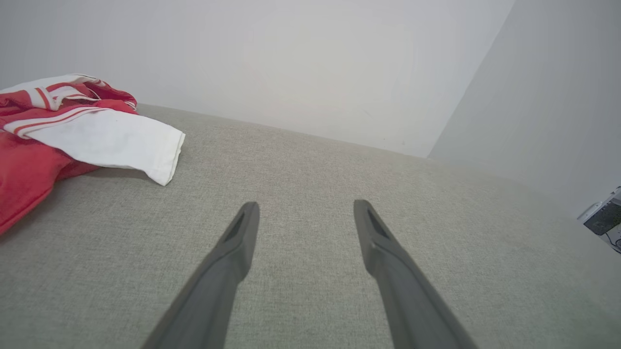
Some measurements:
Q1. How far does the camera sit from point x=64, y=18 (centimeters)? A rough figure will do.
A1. Maybe 47 cm.

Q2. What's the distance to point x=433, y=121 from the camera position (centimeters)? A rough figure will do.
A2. Around 71 cm.

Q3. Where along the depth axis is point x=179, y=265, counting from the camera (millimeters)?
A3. Maybe 189 mm.

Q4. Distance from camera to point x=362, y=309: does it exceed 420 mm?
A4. No

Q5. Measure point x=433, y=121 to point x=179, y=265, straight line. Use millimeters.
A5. That's roughly 738 mm.

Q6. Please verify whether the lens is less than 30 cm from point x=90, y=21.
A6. No

